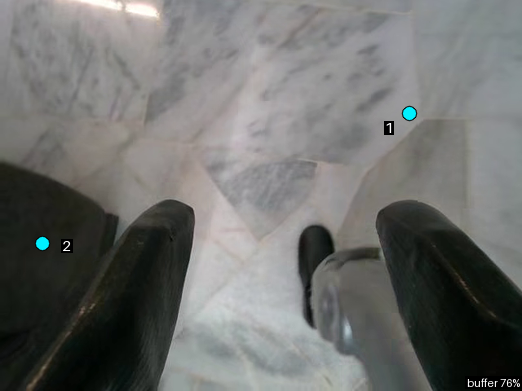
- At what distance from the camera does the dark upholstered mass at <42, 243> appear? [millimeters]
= 410
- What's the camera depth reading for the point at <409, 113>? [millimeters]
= 638
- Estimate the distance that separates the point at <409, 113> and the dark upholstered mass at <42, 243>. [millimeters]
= 640
